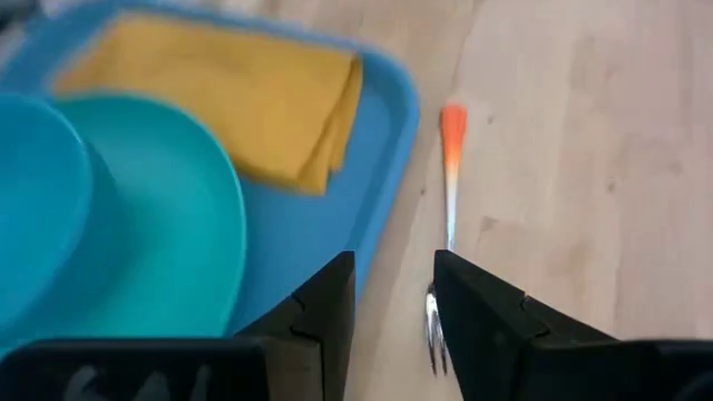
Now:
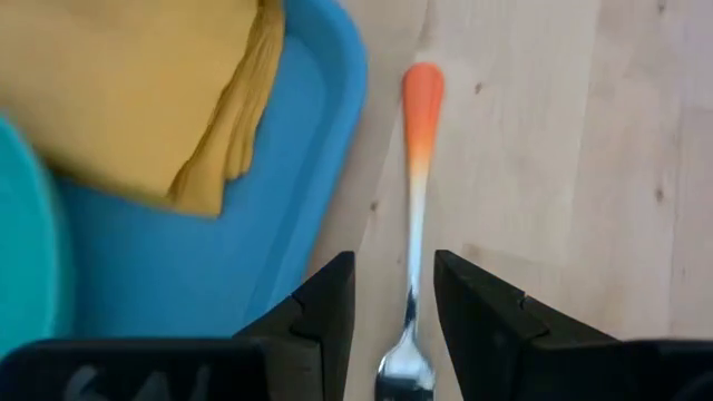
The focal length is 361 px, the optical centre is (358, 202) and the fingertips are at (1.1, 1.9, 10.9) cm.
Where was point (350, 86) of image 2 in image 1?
[408, 115]
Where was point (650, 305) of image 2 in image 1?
[605, 257]
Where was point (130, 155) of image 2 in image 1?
[273, 154]
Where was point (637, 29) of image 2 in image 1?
[595, 84]
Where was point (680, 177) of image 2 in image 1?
[624, 177]
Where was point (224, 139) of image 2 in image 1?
[328, 146]
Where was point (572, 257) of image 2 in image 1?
[553, 223]
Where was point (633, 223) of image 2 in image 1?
[593, 205]
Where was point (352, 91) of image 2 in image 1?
[411, 121]
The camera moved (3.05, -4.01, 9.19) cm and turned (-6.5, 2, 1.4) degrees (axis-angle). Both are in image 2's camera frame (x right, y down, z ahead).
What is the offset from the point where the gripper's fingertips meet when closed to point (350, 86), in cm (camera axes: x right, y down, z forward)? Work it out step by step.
Same point in image 1: (408, 115)
Lens distortion: small
With the camera's turn undone = (408, 115) rotated by (6.5, -2, -1.4) degrees = (394, 70)
Disparity in x = 394 − 350 = 44 px
Pixels from centre = 394 − 358 = 36 px
Depth = (focal length × move right − pixels from centre × move ahead) ÷ disparity = (361 × 3.05 − 36 × 9.19) ÷ 44 = (1101.05 − 330.84) ÷ 44 = 770.21 ÷ 44 = 17.5 cm
Right of the camera = (x − centre x) × depth ÷ focal length = (350 − 358) × 17.5 ÷ 361 = -0.4 cm
Down from the camera = (y − centre y) × depth ÷ focal length = (86 − 202) × 17.5 ÷ 361 = -5.6 cm
Offset = (right, down, depth) − fingertips = (-0.4, -5.6, 17.5) − (1.1, 1.9, 10.9) = (-1.5, -7.5, 6.6) cm
Would closing now pinch that exact spot? no
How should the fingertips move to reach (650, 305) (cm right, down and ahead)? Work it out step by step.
Same point in image 1: (605, 257)
Lens distortion: small
With the camera's turn undone = (605, 257) rotated by (6.5, -2, -1.4) degrees = (585, 209)
Disparity in y = 209 − 305 = -96 px
Pixels from centre = 209 − 202 = 7 px
Depth = (focal length × move down − pixels from centre × move ahead) ÷ disparity = (361 × (-4.01) − 7 × 9.19) ÷ (-96) = (-1447.61 − 64.33) ÷ (-96) = -1511.94 ÷ (-96) = 15.7 cm
Right of the camera ≈ 12.9 cm
Down from the camera ≈ 4.6 cm
Offset = (right, down, depth) − fingertips = (12.9, 4.6, 15.7) − (1.1, 1.9, 10.9) = (11.8, 2.7, 4.8) cm
Would closing now pinch that exact spot? no
